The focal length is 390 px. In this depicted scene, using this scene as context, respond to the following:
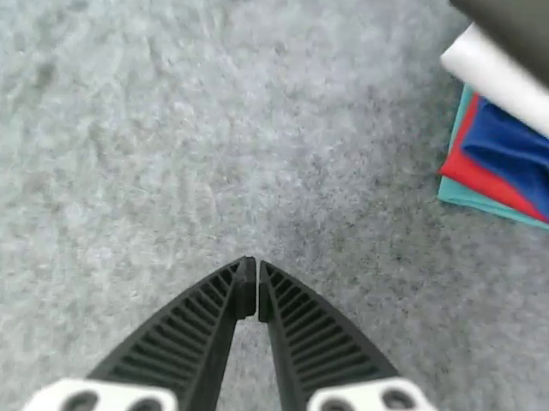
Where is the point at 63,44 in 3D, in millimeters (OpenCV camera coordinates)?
(-100, -73, 175)

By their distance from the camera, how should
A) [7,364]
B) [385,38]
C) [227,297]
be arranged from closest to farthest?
1. [227,297]
2. [7,364]
3. [385,38]

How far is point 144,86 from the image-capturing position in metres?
0.171

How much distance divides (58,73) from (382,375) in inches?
7.02

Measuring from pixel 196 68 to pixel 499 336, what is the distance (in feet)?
0.551

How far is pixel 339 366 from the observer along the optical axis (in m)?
0.086

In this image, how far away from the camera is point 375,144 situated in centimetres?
16.6

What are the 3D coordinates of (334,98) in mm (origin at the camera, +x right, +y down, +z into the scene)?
(22, -48, 171)

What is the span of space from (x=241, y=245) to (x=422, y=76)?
109mm

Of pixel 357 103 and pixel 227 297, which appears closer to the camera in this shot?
pixel 227 297

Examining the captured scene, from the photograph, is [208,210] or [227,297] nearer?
[227,297]

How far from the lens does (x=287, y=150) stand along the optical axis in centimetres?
16.6

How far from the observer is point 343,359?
8.7 cm

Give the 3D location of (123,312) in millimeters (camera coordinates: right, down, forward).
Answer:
(-62, 42, 152)

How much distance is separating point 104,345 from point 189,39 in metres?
0.135

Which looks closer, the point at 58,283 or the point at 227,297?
the point at 227,297

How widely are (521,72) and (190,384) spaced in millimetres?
115

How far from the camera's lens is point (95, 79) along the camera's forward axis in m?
0.172

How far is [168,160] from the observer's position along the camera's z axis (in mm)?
164

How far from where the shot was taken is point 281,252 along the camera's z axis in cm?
15.7

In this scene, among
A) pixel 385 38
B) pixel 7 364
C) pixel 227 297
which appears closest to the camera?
pixel 227 297

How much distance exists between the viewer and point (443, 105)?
0.170 metres
